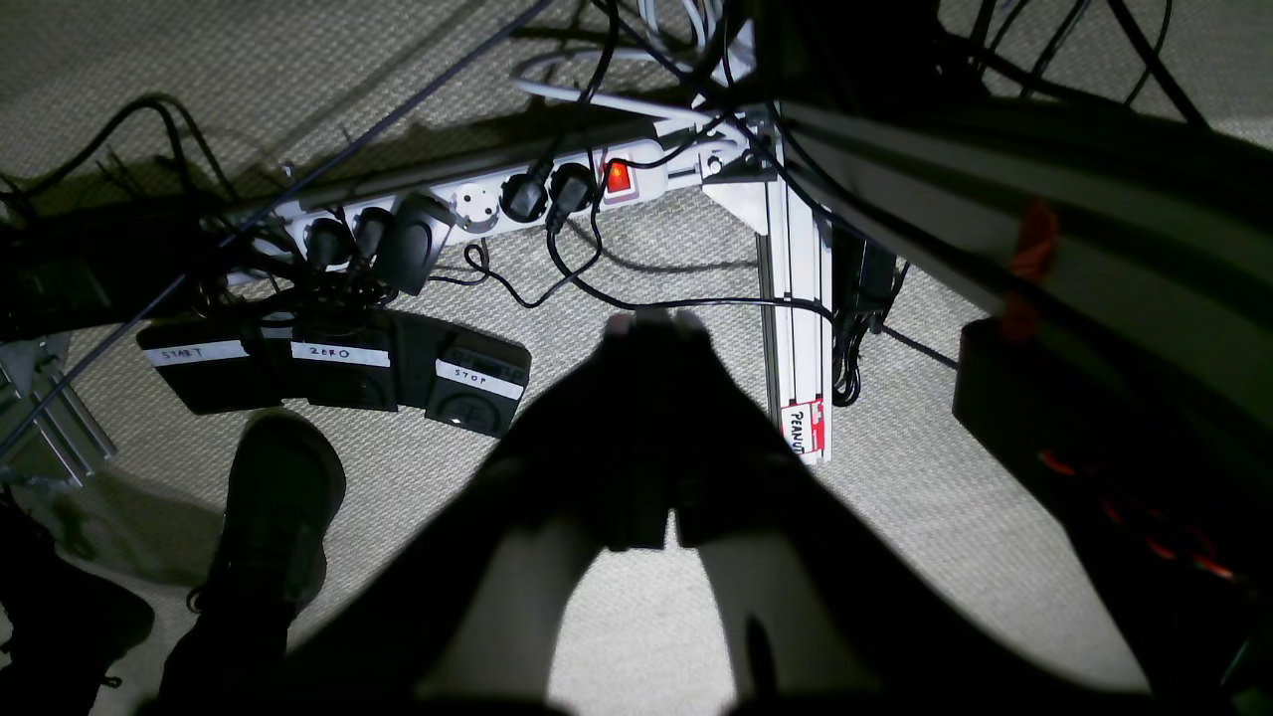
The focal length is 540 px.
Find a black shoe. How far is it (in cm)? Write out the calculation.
Location: (267, 573)
Edges: (250, 610), (308, 424)
Span in the image = sqrt((308 - 250)^2 + (610 - 424)^2) = 195 px
True span: about 19.2 cm
Depth = focal length * true span / span in the image = 540 * 19.2 / 195 = 53.2 cm
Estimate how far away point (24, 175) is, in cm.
46.7
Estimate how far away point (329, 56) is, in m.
0.437
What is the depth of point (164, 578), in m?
0.672
